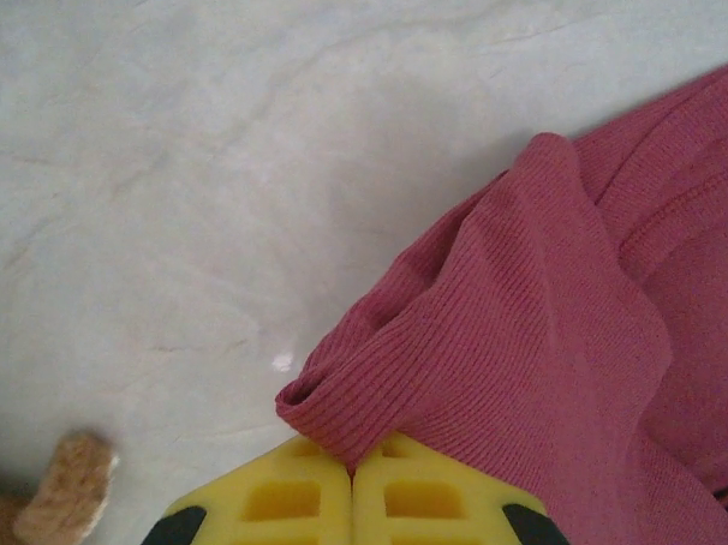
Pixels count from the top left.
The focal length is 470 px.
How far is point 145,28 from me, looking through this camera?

18.5 cm

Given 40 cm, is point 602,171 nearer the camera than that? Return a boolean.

True

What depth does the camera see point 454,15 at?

18.0 cm

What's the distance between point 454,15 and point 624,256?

11.8 cm

